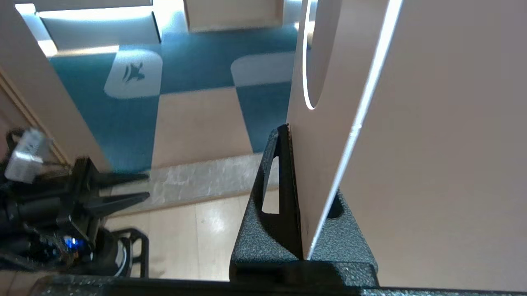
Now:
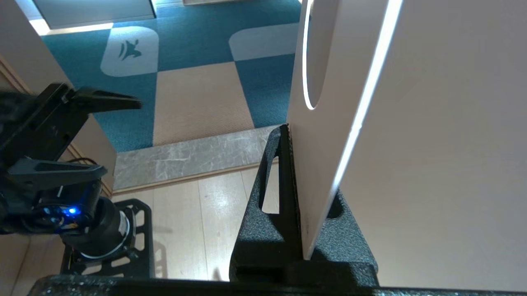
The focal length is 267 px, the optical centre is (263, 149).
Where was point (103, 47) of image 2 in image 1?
[108, 69]
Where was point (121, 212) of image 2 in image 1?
[119, 242]
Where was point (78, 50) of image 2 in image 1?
[83, 72]
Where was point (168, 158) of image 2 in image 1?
[166, 181]
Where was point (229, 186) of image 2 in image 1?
[226, 211]
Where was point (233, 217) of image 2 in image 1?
[229, 244]
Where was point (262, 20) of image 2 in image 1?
[263, 47]
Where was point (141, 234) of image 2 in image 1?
[138, 264]
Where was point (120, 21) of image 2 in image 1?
[126, 45]
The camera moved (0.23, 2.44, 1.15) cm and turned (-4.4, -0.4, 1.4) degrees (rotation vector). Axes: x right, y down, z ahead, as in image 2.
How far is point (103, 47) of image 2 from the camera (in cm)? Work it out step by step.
Same point in image 1: (108, 69)
Lens distortion: small
With the camera's turn undone = (108, 69) rotated by (4.4, 0.4, -1.4) degrees = (104, 50)
Parallax in y = 50 - 47 = 3 px, too small to triangulate
Estimated depth ~ 194.6 cm
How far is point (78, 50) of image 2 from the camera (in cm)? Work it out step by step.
Same point in image 1: (83, 72)
Lens distortion: small
With the camera's turn undone = (83, 72) rotated by (4.4, 0.4, -1.4) degrees = (79, 54)
Parallax in y = 54 - 50 = 4 px, too small to triangulate
Estimated depth ~ 193.9 cm
